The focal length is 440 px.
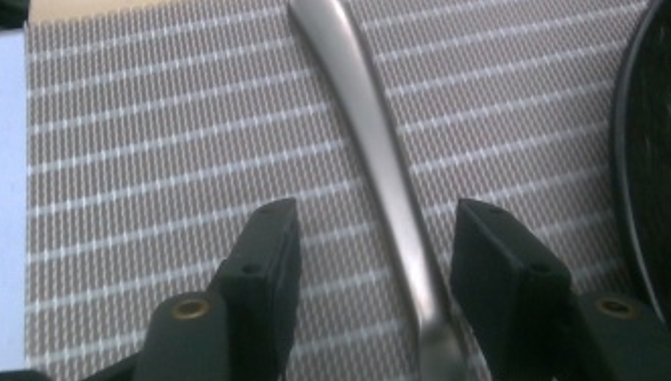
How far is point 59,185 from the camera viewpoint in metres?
0.116

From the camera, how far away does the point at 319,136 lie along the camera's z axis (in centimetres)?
12.2

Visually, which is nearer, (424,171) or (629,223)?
(629,223)

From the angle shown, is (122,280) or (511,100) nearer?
(122,280)

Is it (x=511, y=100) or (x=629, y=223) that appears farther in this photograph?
(x=511, y=100)

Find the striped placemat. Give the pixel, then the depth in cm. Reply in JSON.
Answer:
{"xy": [159, 146], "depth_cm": 12.0}

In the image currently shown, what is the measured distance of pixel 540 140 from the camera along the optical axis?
0.406 feet

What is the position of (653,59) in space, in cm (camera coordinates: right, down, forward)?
(7.8, -3.2, 10.8)

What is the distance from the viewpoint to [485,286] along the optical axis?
0.255 ft

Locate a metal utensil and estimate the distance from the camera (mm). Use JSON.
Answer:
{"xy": [374, 136], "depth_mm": 121}

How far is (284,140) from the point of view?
0.122 metres

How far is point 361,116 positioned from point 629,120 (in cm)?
6.4

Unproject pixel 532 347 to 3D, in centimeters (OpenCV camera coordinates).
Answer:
(3.2, 2.5, 7.0)

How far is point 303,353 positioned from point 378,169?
0.165 feet

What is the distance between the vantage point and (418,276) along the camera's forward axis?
10.6cm

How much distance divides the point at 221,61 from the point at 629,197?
0.362 feet

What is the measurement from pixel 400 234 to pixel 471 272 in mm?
29

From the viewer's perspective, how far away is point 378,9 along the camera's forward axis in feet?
0.459

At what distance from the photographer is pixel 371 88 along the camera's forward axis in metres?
0.127
